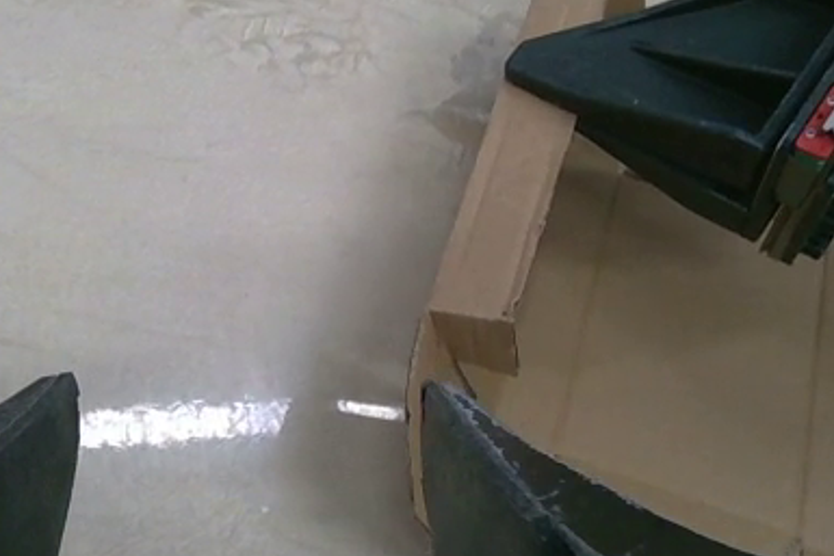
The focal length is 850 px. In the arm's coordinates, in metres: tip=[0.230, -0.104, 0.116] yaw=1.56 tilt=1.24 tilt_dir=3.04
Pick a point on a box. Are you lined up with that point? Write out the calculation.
Box: at (705, 375)
Where the gripper would land if lowered vertically: (162, 483)
Error right in the image ~ 0.194 m
Error up in the image ~ 0.044 m
Image right, in the arm's axes = (cos(yaw), sin(yaw)) = (cos(1.56), sin(1.56)) = (0.011, 1.000)
Image up, in the arm's axes = (-sin(yaw), cos(yaw)) = (-1.000, 0.011)
Move = error right * image right + error up * image up = 0.194 * (0.011, 1.000) + 0.044 * (-1.000, 0.011) = (-0.042, 0.194) m
Goal = tip + move = (0.230, -0.104) + (-0.042, 0.194) = (0.188, 0.090) m
Length of the move = sqrt((-0.042)**2 + 0.194**2) = 0.198 m
Lined up (within 0.02 m)? 0.198 >= 0.02, so no
